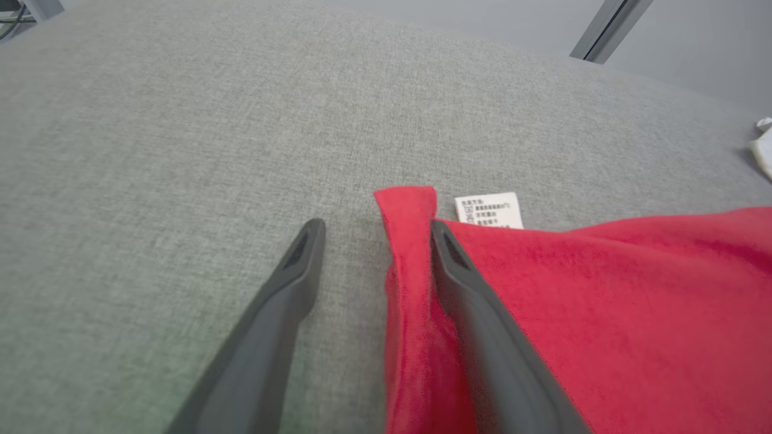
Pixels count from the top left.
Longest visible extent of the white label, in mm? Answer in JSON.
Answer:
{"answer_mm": 27}
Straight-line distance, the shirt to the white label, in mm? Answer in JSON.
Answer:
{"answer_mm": 51}
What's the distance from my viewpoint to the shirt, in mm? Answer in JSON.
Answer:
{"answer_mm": 103}
